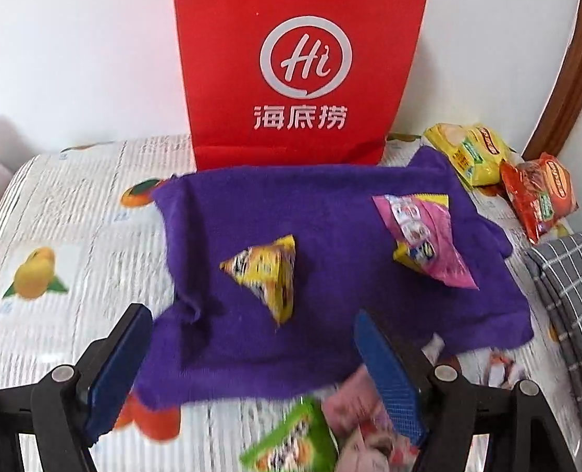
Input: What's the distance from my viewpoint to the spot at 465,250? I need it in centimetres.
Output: 33.4 cm
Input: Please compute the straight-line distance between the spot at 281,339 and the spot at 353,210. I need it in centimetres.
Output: 16.7 cm
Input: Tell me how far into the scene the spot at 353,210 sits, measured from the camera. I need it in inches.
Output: 13.9 in
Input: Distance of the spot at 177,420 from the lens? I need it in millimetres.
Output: 207 mm
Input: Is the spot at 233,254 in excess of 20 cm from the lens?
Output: yes
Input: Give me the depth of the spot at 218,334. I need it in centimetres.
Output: 25.2 cm
